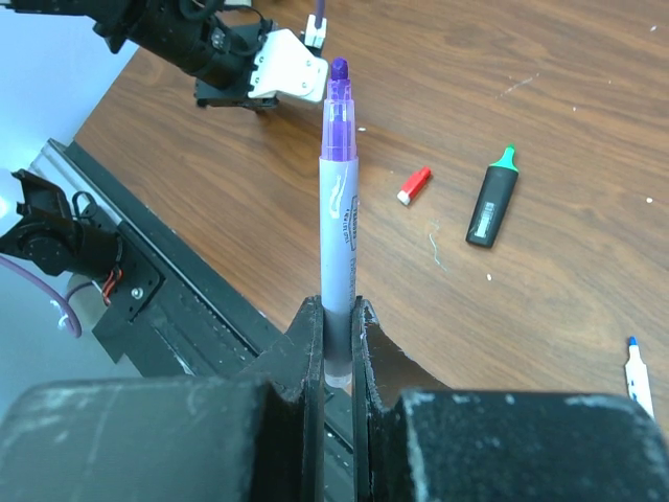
deeper object, the point at (462,221) vs the purple pen at (339,199) ... The point at (462,221)
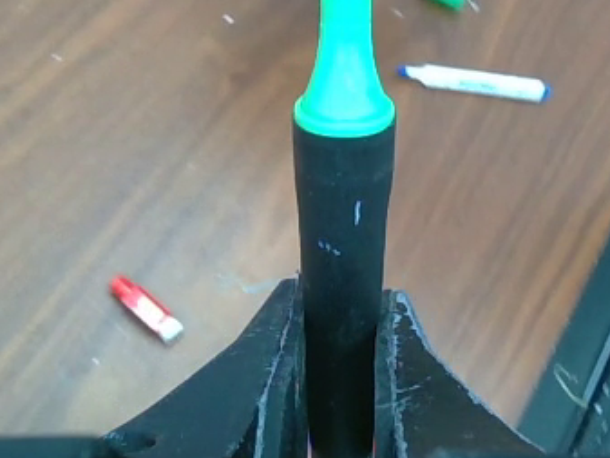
deeper object, the point at (504,0) vs the stubby black marker at (341,232) ... The point at (504,0)
